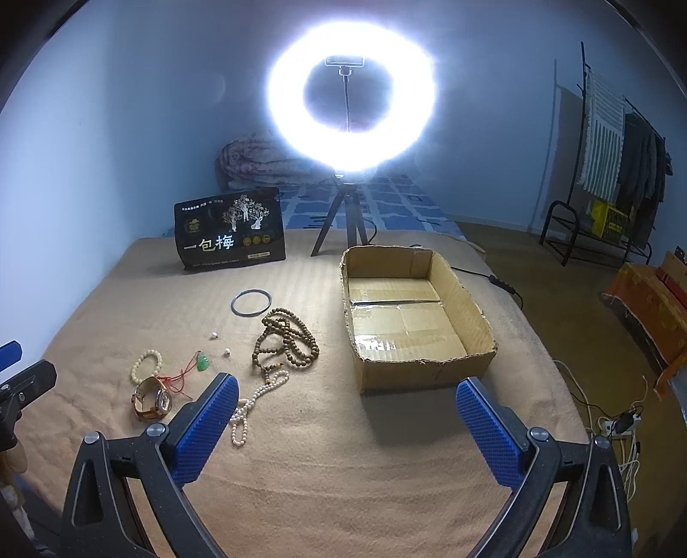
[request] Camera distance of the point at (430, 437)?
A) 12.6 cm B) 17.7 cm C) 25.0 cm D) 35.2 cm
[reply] C
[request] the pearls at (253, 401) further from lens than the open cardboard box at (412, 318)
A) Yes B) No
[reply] B
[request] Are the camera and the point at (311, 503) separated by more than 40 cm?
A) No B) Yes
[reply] A
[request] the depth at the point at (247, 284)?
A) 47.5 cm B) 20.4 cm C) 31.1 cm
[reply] A
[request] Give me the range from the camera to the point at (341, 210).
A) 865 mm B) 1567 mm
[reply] A
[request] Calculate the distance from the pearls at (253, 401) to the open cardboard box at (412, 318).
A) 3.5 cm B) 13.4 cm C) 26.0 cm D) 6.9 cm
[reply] C
